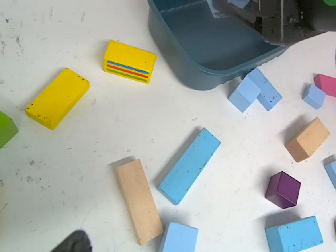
The long brick at pixel (x=189, y=165) and the cube at pixel (x=178, y=244): which is further from the camera?

The long brick.

Distance from the long brick at pixel (x=189, y=165) to the cube at pixel (x=178, y=244)? Give it in mm.

78 millimeters.

Depth reading at point (x=100, y=148)? Give it in mm.

321 millimeters.

Judge whether point (x=191, y=176) lies more than 200 millimeters away from the camera. Return a boolean.

True

Could you check if point (x=134, y=121) is closer to the camera than 180 millimeters? Return a boolean.

False

